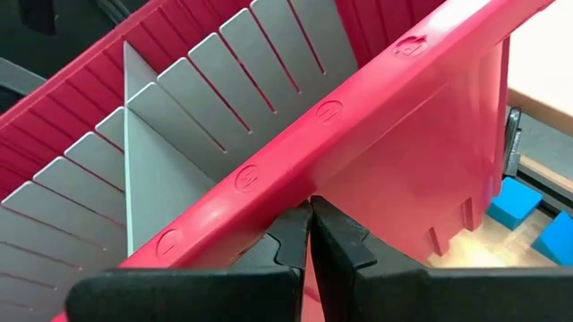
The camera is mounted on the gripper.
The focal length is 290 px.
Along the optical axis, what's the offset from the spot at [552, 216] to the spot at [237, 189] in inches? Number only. -6.0
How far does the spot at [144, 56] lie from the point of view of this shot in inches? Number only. 10.7
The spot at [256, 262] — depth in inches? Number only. 2.4
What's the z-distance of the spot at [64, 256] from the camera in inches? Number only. 9.4
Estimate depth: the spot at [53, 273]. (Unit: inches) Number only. 9.5
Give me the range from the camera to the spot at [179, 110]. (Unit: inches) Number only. 9.1
